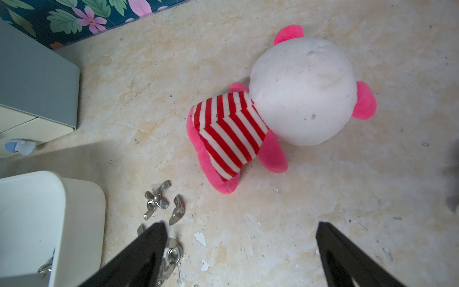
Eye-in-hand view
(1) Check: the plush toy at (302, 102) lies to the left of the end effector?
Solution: No
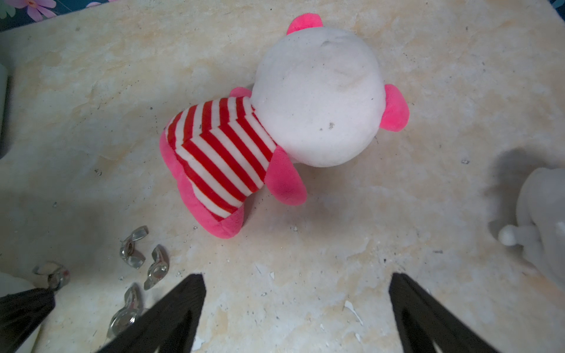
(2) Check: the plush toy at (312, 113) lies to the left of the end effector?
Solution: No
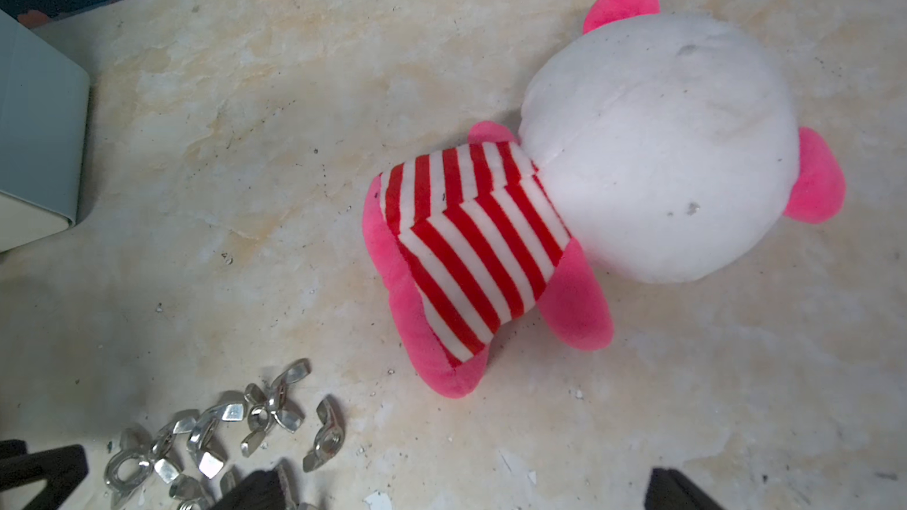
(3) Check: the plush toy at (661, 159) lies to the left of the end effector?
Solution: No
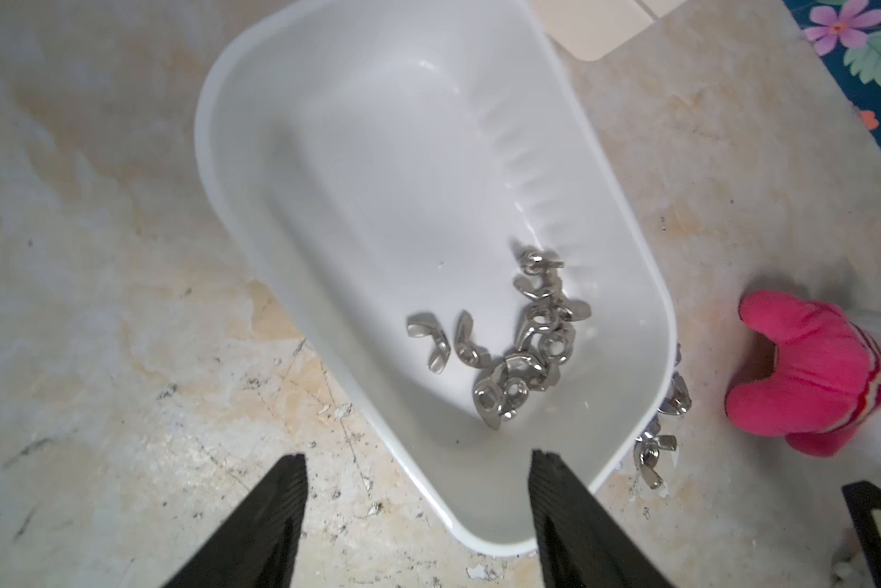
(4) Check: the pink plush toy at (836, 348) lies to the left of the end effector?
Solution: No
